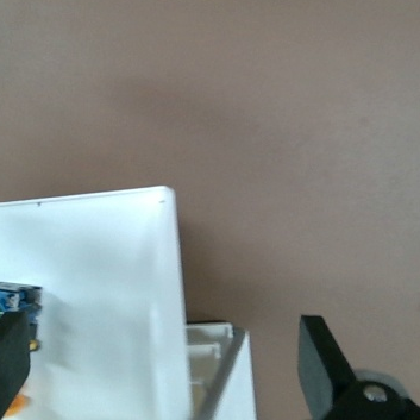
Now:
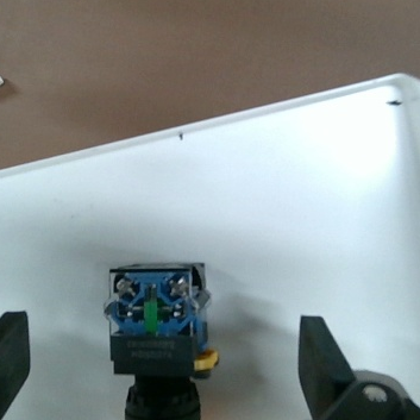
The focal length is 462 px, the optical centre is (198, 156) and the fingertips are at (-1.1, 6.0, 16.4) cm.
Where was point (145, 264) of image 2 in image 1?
out of view
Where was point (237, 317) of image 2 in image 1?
[56, 322]
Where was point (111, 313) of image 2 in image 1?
out of view
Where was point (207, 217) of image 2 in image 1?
[48, 257]
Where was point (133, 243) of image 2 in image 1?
[3, 268]
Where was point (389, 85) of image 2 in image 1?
[162, 190]
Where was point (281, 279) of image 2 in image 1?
[84, 302]
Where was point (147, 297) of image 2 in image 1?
out of view
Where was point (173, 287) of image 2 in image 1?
[7, 301]
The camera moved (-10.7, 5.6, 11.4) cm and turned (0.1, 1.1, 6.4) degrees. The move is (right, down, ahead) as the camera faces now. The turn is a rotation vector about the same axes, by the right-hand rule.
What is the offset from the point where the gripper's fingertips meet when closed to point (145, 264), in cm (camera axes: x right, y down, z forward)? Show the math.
Match in image 1: out of view, so can't triangulate
Depth by eye ≈ 19.8 cm
Right of the camera = (x - centre x) · depth / focal length = (145 - 198) · 19.8 / 462 = -2.3 cm
Down from the camera = (y - centre y) · depth / focal length = (264 - 156) · 19.8 / 462 = 4.6 cm
Offset = (right, down, depth) - fingertips = (-2.3, 4.6, 19.8) - (-1.1, 6.0, 16.4) = (-1.2, -1.4, 3.4) cm
Between the fingers? no
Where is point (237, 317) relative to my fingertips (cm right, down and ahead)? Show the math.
Match in image 1: (56, 322)
Lens distortion: small
Corrected for the turn = (56, 322) rotated by (-0.1, -1.1, -6.4) degrees = (66, 339)
Parallax in x = 66 - 237 = -171 px
Pixels from centre = 66 - 198 = -132 px
Depth = (focal length · move right - pixels from centre · move ahead) / parallax = (462 · (-10.7) - (-132) · 11.4) / (-171) = (-4943.4 - (-1504.8)) / (-171) = -3438.6 / (-171) = 20.1 cm
Right of the camera = (x - centre x) · depth / focal length = (237 - 198) · 20.1 / 462 = 1.7 cm
Down from the camera = (y - centre y) · depth / focal length = (317 - 156) · 20.1 / 462 = 7.0 cm
Offset = (right, down, depth) - fingertips = (1.7, 7.0, 20.1) - (-1.1, 6.0, 16.4) = (2.8, 1.0, 3.7) cm
Between the fingers? no
